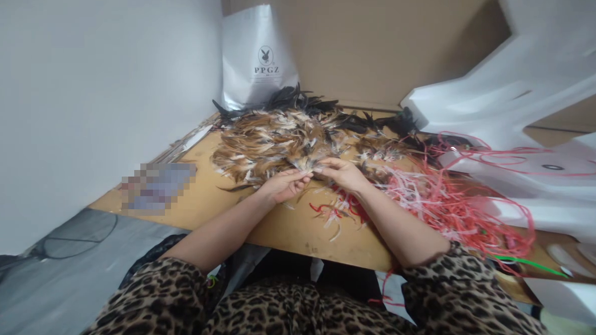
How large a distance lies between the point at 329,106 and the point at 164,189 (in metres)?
0.711

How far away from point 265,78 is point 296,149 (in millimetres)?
354

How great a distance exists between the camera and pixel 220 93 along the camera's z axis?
21.70 inches

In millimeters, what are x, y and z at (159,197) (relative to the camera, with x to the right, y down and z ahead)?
(-334, 96, 350)

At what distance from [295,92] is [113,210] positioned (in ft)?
2.174

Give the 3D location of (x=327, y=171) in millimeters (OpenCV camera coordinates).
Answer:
(58, 10, 331)

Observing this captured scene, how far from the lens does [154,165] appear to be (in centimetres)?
43.2

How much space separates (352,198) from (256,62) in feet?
1.866

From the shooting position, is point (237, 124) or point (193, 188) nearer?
point (193, 188)

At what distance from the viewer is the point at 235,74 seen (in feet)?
1.581

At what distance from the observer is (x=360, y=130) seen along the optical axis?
607mm

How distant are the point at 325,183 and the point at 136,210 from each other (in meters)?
0.443

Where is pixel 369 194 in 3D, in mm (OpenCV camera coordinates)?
(132, 67, 322)

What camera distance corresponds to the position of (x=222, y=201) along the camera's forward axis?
360mm

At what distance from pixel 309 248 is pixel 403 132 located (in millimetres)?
620

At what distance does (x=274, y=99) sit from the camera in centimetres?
53.8

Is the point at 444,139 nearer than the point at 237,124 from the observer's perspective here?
No

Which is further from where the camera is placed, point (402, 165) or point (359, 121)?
point (359, 121)

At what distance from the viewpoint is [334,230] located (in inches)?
13.53

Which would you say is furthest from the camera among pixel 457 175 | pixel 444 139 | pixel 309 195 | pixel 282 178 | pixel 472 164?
pixel 444 139

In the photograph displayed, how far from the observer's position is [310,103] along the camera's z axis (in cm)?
61.6

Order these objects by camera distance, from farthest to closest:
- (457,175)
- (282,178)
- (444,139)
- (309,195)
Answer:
(444,139), (457,175), (309,195), (282,178)

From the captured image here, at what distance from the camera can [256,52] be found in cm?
42.5
